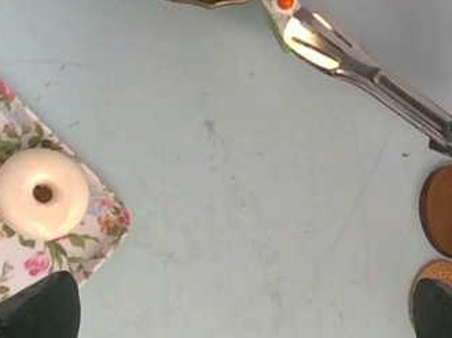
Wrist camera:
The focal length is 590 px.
the white doughnut at (41, 184) distance to camera - 45cm
the white doughnut at (41, 184) - width - 7cm
